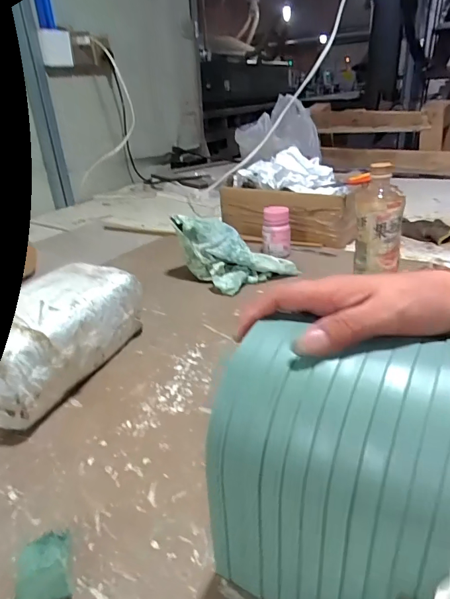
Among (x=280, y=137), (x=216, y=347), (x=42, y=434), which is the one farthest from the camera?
(x=280, y=137)

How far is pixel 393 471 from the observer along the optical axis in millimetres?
226

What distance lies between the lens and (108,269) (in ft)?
1.924

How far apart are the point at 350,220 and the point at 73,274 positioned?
2.024 ft

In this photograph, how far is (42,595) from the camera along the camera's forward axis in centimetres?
28.3

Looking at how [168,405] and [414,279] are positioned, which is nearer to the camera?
[414,279]

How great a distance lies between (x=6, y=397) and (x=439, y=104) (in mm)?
1639

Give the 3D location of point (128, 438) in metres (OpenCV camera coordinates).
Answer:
(-0.101, 0.145, 0.435)

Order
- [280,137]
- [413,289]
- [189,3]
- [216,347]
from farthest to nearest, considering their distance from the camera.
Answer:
[189,3]
[280,137]
[216,347]
[413,289]

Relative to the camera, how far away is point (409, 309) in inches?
9.33

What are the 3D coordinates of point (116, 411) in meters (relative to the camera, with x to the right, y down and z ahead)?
(-0.124, 0.129, 0.477)

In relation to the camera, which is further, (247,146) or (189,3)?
(189,3)

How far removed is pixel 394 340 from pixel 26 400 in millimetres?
360

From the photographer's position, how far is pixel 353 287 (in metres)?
0.263

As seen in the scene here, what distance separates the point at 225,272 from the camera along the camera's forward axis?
78.4 centimetres

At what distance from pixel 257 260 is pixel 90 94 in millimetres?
1186

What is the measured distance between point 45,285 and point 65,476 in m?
0.251

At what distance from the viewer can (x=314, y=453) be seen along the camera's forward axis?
24.4cm

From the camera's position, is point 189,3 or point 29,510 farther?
point 189,3

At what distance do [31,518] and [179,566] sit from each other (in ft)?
0.457

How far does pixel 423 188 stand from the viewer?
1611mm

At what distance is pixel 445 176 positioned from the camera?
1562 mm

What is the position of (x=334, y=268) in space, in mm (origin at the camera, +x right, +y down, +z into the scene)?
(233, -67, 882)
